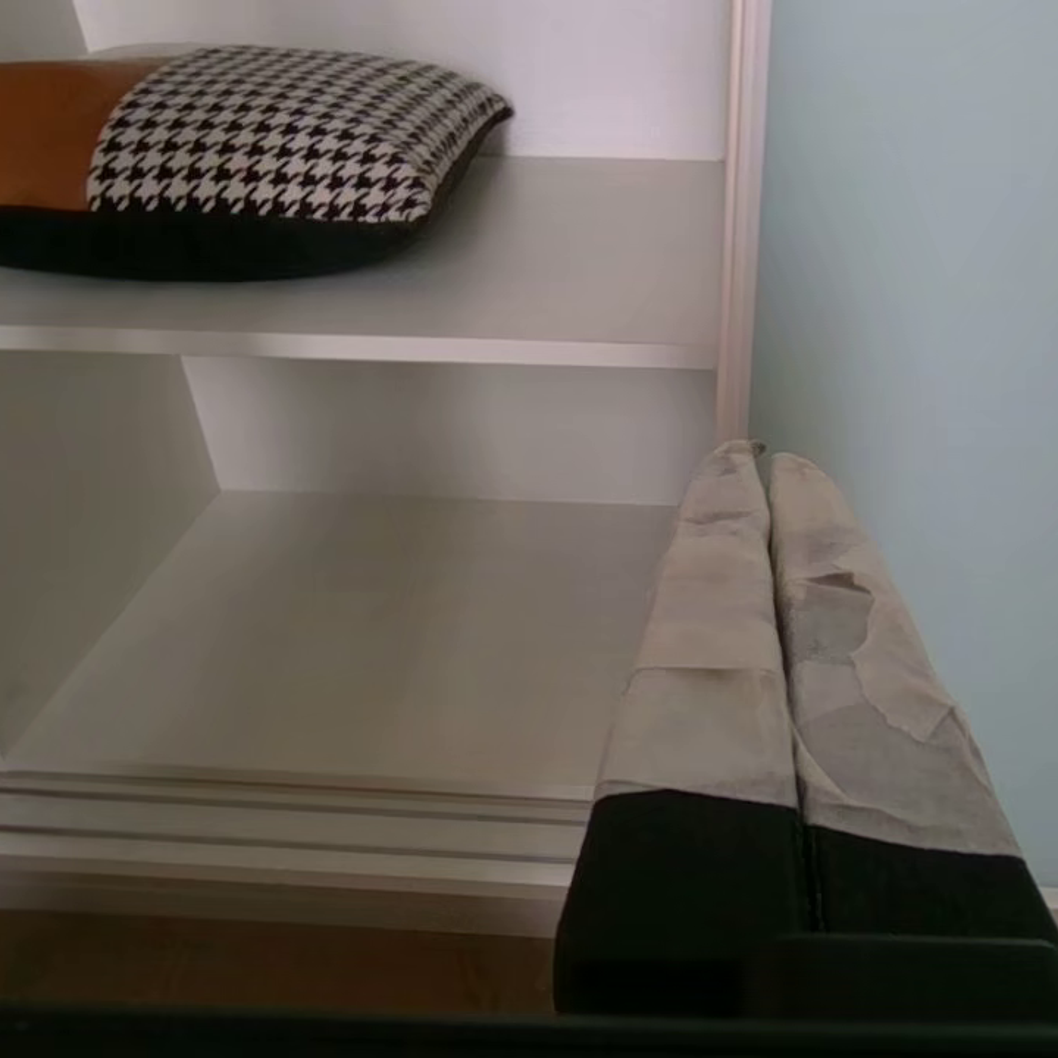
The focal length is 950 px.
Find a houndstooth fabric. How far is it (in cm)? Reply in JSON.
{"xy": [303, 134], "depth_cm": 63.7}
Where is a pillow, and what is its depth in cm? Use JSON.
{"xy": [218, 163], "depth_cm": 62.6}
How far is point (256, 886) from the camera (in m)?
0.82
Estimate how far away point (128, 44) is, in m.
0.91
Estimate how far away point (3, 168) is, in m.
0.63
